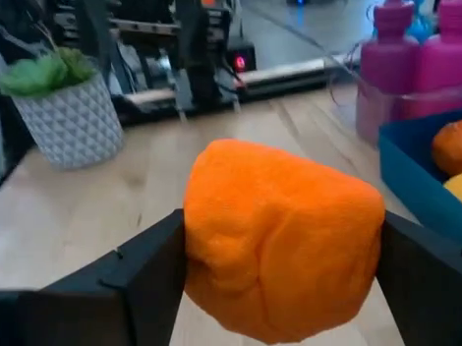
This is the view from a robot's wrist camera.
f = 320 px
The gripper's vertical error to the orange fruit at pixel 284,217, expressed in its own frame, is 1.3 cm up.
